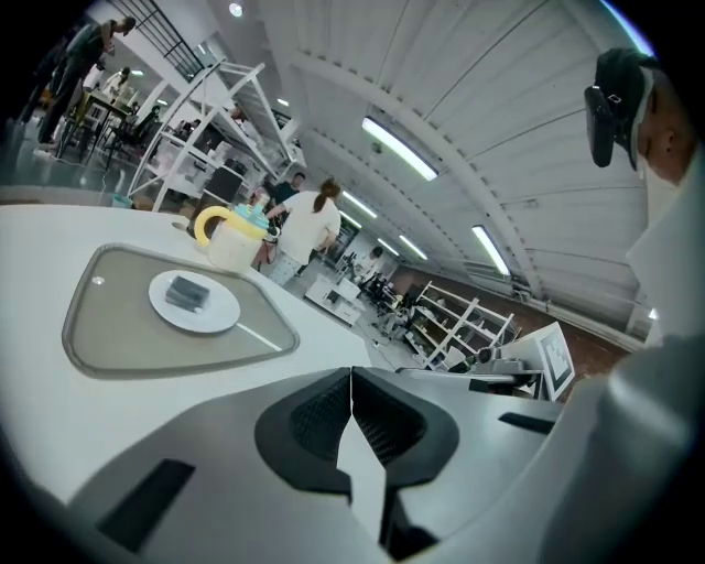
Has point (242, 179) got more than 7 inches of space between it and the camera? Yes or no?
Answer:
Yes
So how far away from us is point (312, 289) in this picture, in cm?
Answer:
260.6 centimeters
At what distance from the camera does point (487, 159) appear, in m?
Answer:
1.329 meters
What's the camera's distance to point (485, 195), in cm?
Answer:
172.9 centimeters
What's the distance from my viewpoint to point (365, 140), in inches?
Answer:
96.0 inches
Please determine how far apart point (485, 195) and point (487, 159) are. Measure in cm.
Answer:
52.5 centimeters
